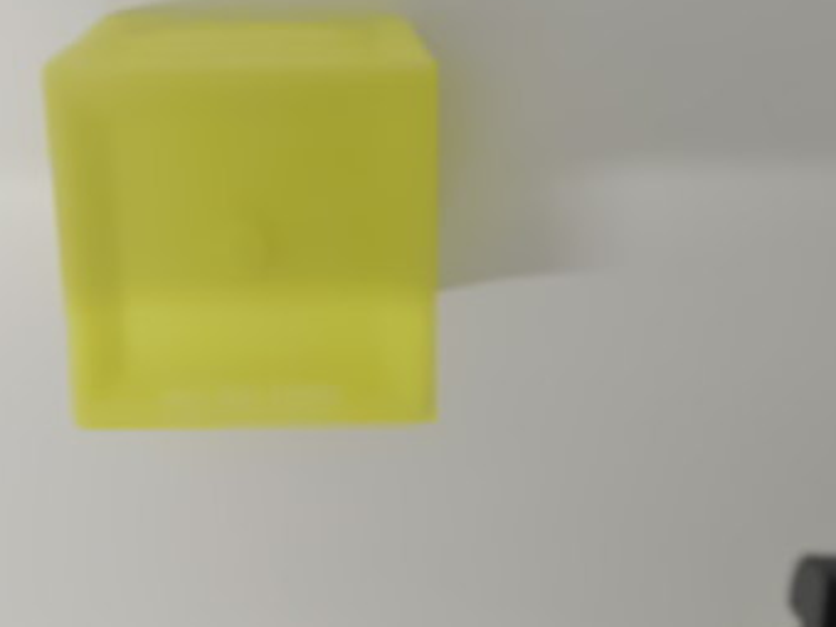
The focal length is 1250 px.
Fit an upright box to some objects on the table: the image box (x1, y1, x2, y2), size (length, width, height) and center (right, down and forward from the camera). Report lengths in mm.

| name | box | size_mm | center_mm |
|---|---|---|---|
| yellow cube | [44, 12, 436, 427] | [55, 52, 54] | [-26, -18, 198] |

